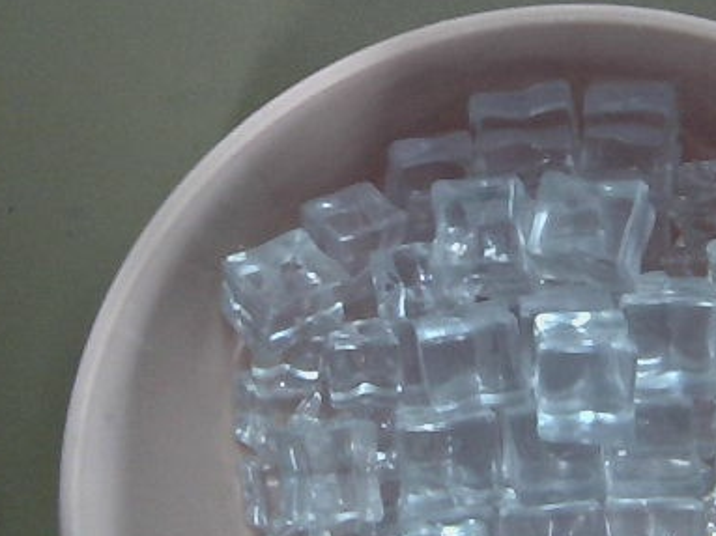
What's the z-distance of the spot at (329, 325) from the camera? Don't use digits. twenty-two centimetres
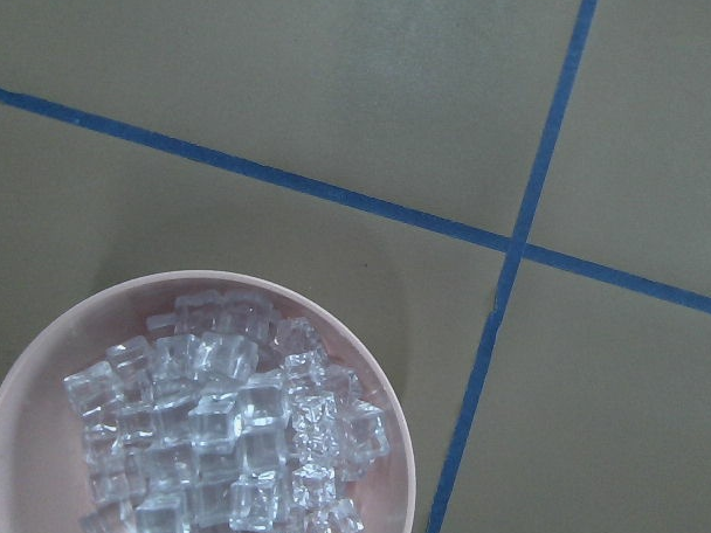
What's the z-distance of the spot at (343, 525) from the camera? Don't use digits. thirty centimetres
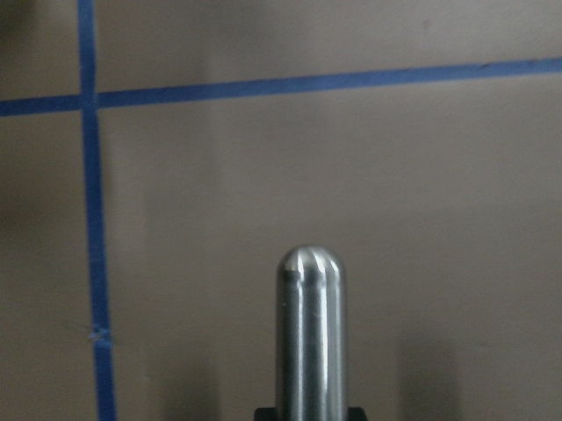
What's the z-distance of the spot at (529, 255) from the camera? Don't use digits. twenty-three centimetres
